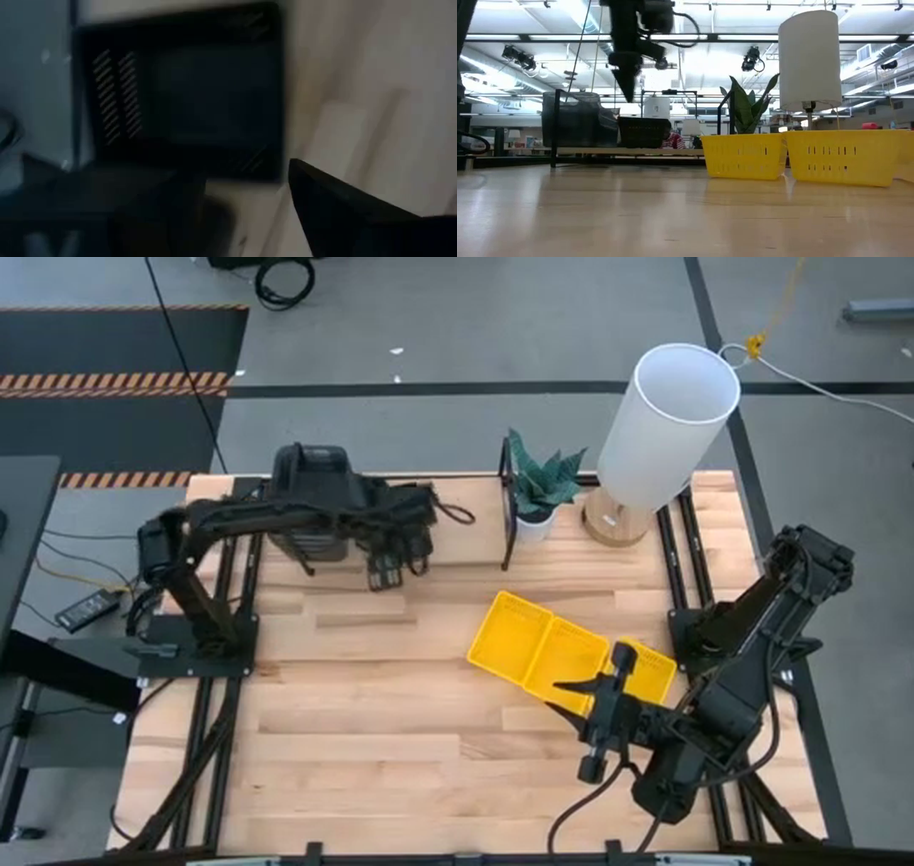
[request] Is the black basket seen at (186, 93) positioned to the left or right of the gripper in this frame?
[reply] Left.
